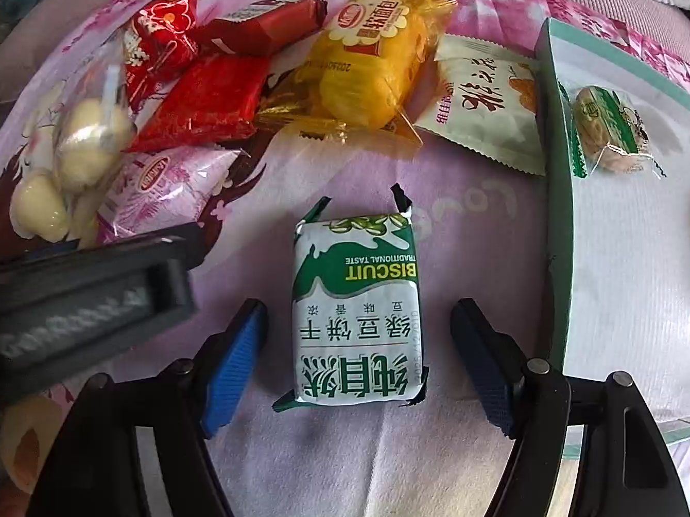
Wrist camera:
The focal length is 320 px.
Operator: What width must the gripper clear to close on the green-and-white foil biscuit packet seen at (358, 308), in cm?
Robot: It's about 4.0 cm across.
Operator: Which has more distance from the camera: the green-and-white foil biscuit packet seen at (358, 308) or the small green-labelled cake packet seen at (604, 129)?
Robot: The small green-labelled cake packet is further away.
